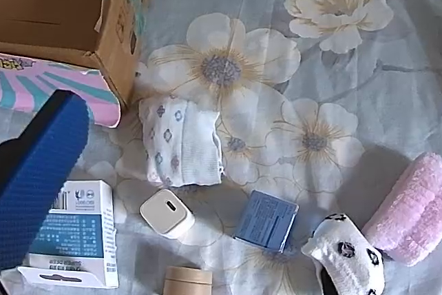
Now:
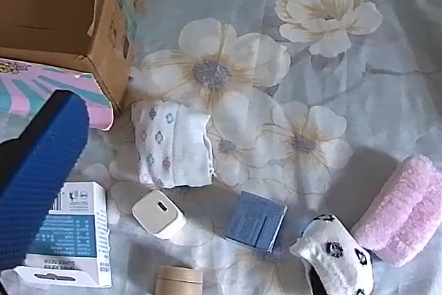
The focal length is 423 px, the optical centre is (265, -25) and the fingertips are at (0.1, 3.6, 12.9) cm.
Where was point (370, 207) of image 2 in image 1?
[381, 206]
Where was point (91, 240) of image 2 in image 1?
[97, 240]
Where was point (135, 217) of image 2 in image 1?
[143, 216]
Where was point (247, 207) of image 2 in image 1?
[258, 207]
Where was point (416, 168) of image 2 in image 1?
[429, 166]
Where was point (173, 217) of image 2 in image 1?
[182, 216]
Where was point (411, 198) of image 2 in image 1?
[423, 197]
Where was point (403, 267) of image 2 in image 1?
[414, 267]
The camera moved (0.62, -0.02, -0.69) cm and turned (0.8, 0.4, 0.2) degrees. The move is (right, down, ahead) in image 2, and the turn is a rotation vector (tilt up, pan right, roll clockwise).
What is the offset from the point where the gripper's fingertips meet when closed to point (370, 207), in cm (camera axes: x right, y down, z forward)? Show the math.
Match in image 1: (381, 206)
Lens distortion: too large to triangulate
Estimated depth ≈ 26.9 cm
Right of the camera ≈ 7.6 cm
Down from the camera ≈ 17.0 cm
Offset = (right, down, depth) - fingertips = (7.6, 17.0, 26.9) - (0.1, 3.6, 12.9) = (7.5, 13.4, 14.0) cm
Between the fingers? no
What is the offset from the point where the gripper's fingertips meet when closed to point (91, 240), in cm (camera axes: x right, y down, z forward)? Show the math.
Match in image 1: (97, 240)
Lens distortion: too large to triangulate
Estimated depth ≈ 23.3 cm
Right of the camera ≈ -12.1 cm
Down from the camera ≈ 18.4 cm
Offset = (right, down, depth) - fingertips = (-12.1, 18.4, 23.3) - (0.1, 3.6, 12.9) = (-12.2, 14.8, 10.4) cm
Between the fingers? no
